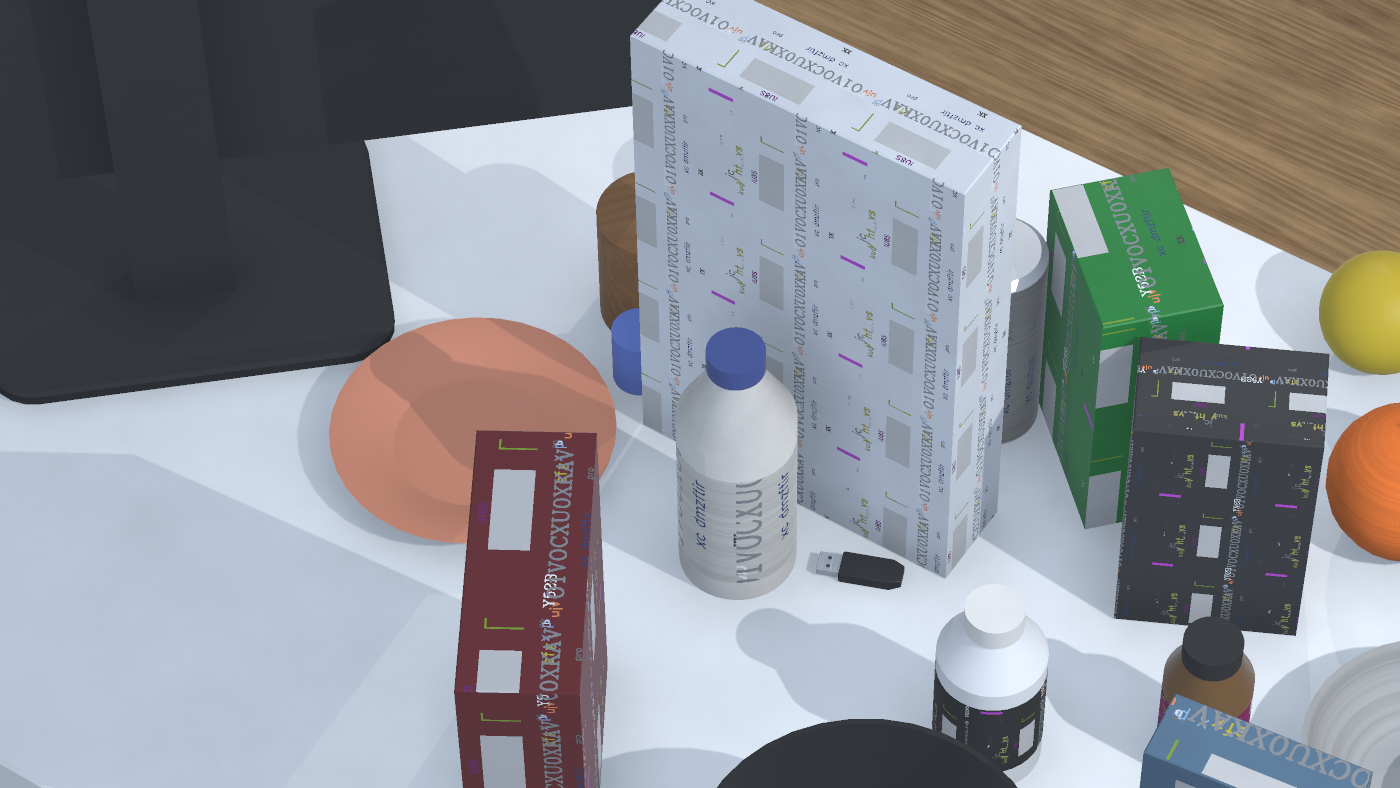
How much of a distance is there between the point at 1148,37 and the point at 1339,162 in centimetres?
18.9

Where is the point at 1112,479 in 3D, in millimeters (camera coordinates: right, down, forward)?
(214, 44, 2413)

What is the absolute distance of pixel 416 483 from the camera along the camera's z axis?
8.076ft

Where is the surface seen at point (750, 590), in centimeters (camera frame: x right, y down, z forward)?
(2.6, 10.2, 241.1)

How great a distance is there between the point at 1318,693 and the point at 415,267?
56.3 cm

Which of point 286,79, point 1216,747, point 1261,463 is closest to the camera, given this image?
point 1216,747

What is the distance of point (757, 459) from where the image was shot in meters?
2.327

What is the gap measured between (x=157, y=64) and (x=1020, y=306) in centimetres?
46.0

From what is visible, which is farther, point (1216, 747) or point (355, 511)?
point (355, 511)

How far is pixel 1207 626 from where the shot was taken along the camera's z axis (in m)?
2.286

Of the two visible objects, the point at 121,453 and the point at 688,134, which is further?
the point at 121,453

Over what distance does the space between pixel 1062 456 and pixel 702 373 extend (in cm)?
23.3

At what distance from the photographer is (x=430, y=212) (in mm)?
2585

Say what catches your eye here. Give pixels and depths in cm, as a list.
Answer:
- box (1102, 315): 231.7 cm

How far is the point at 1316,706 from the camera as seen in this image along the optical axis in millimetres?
2328

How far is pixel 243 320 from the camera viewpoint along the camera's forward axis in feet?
8.284

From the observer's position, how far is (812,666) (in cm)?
239.0

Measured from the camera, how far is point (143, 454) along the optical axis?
8.140 feet
